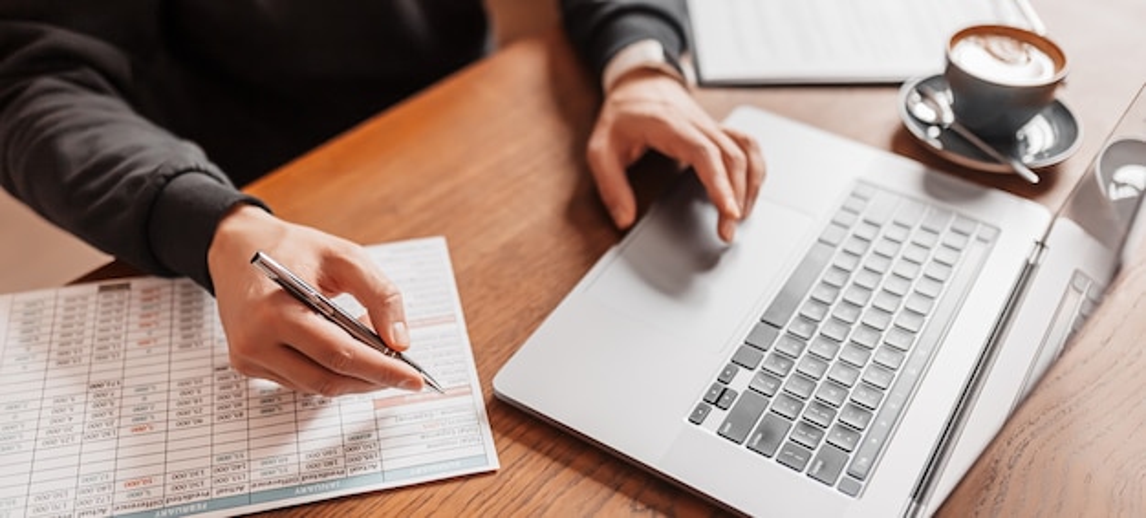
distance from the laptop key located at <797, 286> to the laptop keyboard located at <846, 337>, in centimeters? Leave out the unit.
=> 6.3
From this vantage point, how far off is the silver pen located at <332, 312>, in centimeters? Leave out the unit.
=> 106.6
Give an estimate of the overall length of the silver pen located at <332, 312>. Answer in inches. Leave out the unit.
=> 6.1
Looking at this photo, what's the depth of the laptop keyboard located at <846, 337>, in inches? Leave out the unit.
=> 44.2
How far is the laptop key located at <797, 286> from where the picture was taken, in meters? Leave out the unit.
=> 1.165
